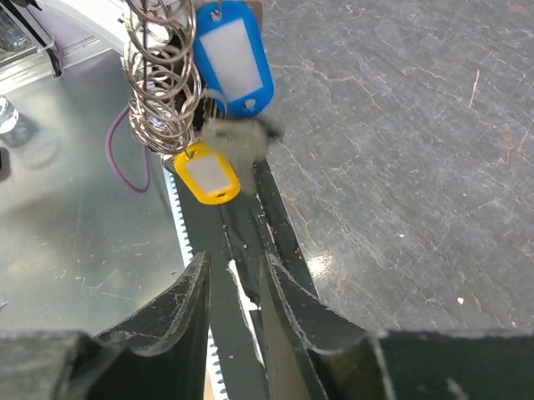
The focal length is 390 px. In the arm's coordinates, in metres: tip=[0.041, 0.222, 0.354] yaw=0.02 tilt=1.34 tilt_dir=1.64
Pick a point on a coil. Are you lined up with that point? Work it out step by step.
Coil: pixel (167, 95)
Where the gripper would land, going straight down: (306, 352)
Error right in the picture ≈ -0.009 m
Error up in the picture ≈ 0.037 m
Picture right, in the arm's axes = (cos(yaw), sin(yaw)) = (cos(0.02), sin(0.02)) = (1.000, 0.020)
Picture up, in the arm's axes = (-sin(yaw), cos(yaw)) = (-0.020, 1.000)
Move = error right × picture right + error up × picture up = -0.009 × (1.000, 0.020) + 0.037 × (-0.020, 1.000) = (-0.010, 0.037) m
Goal = tip + move = (0.041, 0.222) + (-0.010, 0.037) = (0.031, 0.259) m
Distance to move = √((-0.010)² + 0.037²) = 0.038 m
Lined up (within 0.02 m)? 0.038 ≥ 0.02, so no
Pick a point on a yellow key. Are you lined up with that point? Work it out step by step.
Yellow key: pixel (206, 173)
Where the gripper would land, going straight down: (306, 352)
Error right in the picture ≈ -0.009 m
Error up in the picture ≈ 0.035 m
Picture right, in the arm's axes = (cos(yaw), sin(yaw)) = (cos(0.02), sin(0.02)) = (1.000, 0.020)
Picture up, in the arm's axes = (-sin(yaw), cos(yaw)) = (-0.020, 1.000)
Move = error right × picture right + error up × picture up = -0.009 × (1.000, 0.020) + 0.035 × (-0.020, 1.000) = (-0.010, 0.035) m
Goal = tip + move = (0.041, 0.222) + (-0.010, 0.035) = (0.031, 0.257) m
Distance to move = √((-0.010)² + 0.035²) = 0.036 m
Lined up (within 0.02 m)? 0.036 ≥ 0.02, so no
